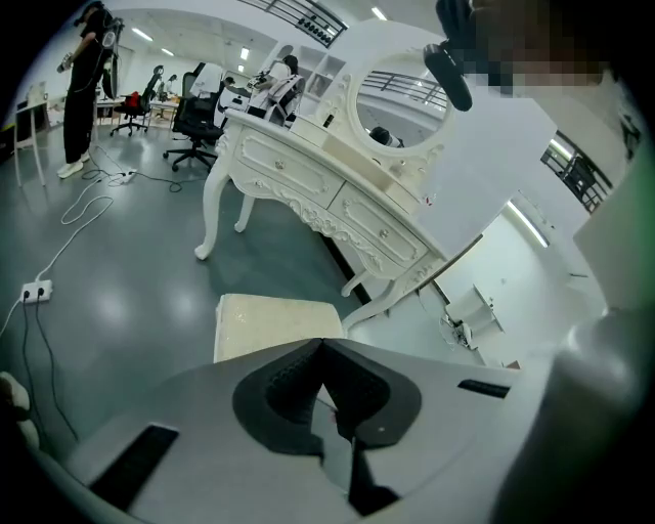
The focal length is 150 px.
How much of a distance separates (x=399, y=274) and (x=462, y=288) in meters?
3.33

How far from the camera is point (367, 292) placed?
1.27 metres

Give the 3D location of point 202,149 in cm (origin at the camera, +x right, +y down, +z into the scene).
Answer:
(-145.5, -133.0, 131.2)

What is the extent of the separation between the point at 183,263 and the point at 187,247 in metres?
0.13

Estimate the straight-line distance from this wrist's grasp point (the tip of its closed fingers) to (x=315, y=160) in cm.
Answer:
48.4

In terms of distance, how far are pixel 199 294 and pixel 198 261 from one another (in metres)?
0.21

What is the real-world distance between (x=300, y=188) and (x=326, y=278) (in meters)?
0.86

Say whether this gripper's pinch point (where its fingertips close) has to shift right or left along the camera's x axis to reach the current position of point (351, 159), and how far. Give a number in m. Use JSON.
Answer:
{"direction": "right", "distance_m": 0.120}

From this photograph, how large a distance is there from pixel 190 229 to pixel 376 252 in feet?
3.75

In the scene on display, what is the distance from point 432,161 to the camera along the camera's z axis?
639mm

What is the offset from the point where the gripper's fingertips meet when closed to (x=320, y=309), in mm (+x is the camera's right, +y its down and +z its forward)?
(-19, 101, 370)

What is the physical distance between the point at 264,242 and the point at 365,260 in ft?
2.78

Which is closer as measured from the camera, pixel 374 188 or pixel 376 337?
pixel 374 188

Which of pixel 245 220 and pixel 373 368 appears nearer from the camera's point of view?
pixel 373 368

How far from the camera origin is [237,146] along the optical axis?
0.42 metres

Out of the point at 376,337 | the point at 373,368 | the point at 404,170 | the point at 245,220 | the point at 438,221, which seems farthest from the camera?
the point at 376,337

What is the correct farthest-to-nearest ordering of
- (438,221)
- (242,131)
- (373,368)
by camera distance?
(438,221) > (242,131) > (373,368)

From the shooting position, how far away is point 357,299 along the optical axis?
4.261 feet

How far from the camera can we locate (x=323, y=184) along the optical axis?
0.48 meters

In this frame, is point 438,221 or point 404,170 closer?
point 404,170

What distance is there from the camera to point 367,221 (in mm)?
512

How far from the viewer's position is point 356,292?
52.42 inches

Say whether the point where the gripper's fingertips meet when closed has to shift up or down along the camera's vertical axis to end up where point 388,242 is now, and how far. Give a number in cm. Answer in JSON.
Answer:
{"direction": "up", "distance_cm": 12.1}

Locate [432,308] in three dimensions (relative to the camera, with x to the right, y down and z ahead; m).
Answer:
(1.809, 0.795, 2.228)

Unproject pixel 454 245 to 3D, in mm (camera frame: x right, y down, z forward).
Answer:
(832, -103, 814)

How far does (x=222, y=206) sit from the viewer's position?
3.750 feet

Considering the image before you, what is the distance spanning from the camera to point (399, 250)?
0.53 meters
